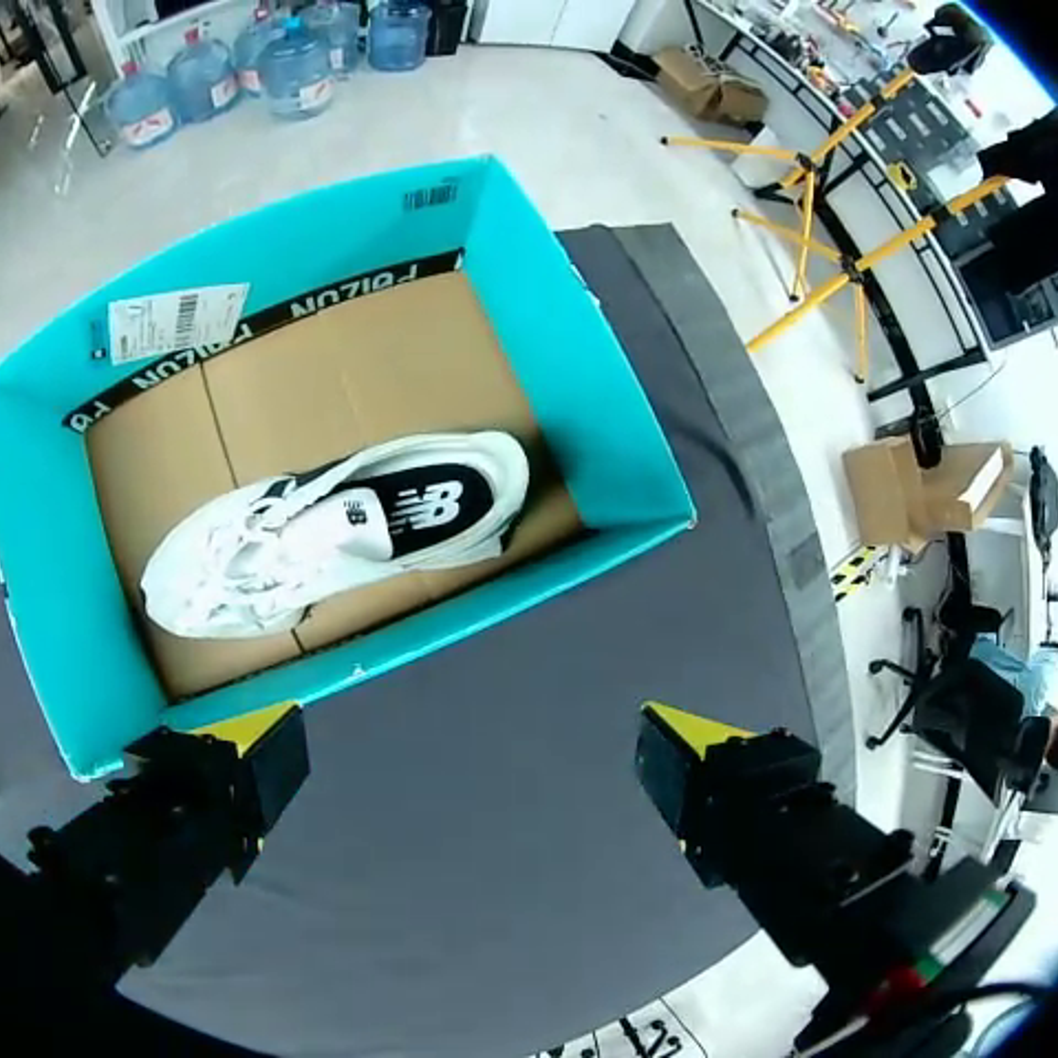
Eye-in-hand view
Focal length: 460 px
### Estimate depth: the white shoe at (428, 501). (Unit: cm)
Approx. 31.9 centimeters.

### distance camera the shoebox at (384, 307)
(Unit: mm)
Approx. 368 millimeters.

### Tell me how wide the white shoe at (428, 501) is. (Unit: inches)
Approx. 2.9 inches.

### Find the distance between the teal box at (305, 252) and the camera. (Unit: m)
Approx. 0.270 meters.

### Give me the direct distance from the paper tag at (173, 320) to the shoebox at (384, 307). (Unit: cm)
Approx. 18.5 centimeters.

